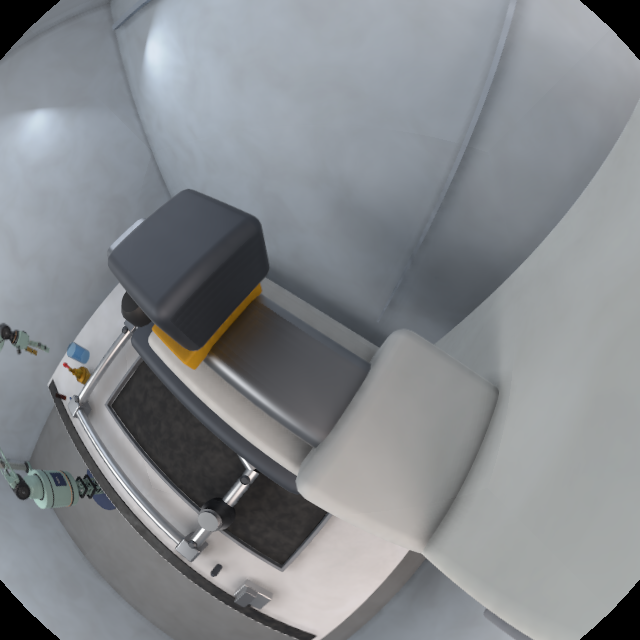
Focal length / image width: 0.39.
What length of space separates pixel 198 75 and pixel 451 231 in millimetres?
1577

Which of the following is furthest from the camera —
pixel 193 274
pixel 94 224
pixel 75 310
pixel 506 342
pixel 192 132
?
pixel 75 310

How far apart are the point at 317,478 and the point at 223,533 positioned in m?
1.072

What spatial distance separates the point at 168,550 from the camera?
2.392 feet

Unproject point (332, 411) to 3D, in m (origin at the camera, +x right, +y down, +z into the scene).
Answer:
(0.018, 0.129, 0.333)

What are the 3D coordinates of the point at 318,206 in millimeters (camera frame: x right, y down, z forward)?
(-8, -610, 1239)

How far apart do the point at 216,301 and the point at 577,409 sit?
43.8cm

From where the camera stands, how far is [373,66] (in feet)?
1.650

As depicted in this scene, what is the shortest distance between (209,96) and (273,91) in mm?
503

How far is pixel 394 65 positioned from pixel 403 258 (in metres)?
0.893

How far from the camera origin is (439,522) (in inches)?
9.49

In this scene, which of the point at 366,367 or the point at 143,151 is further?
the point at 143,151

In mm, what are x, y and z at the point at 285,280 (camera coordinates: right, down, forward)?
(-308, -353, 2186)

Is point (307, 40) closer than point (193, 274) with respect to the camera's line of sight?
No

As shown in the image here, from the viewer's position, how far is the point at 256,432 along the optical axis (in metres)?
0.413

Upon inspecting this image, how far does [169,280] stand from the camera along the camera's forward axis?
23.1 centimetres

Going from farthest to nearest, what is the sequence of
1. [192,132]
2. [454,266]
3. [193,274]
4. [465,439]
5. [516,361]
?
[192,132], [454,266], [516,361], [465,439], [193,274]

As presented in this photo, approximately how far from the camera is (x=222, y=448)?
3.393ft

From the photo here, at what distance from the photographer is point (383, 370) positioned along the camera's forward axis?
345 millimetres

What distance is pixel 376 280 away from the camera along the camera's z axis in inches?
57.06

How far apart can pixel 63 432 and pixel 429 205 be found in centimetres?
399.0

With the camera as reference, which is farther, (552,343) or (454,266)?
(454,266)

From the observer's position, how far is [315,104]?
740 mm
